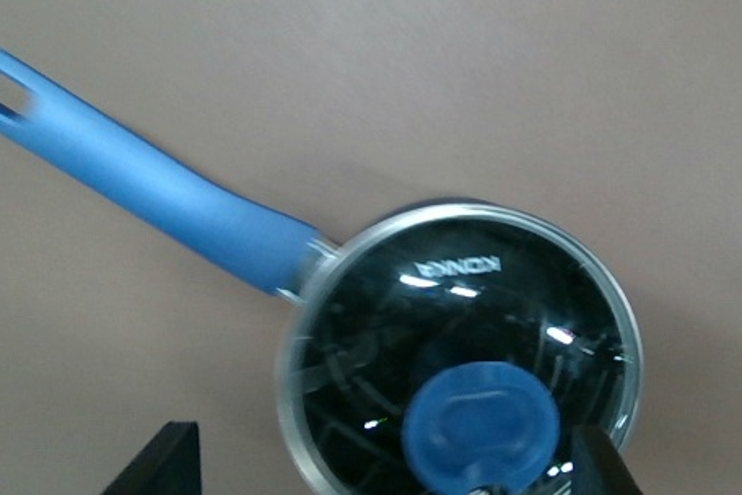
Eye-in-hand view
What is the current distance between the fingertips and the handle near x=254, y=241? I need it in cm. Use a full sentence. From the fingertips, the distance to the handle comes to 17.0 centimeters.
With respect to the gripper, is the lid near x=464, y=334 located on the left or on the right? Use a full sentence. For alignment with the lid near x=464, y=334, the direction of travel is right.
How far forward, along the gripper's axis, is the lid near x=464, y=334 from the tips of the jaws? I need it in cm. Use a full sentence. Looking down the gripper's axis, the fingertips are behind the lid near x=464, y=334 by 14.4 centimeters.
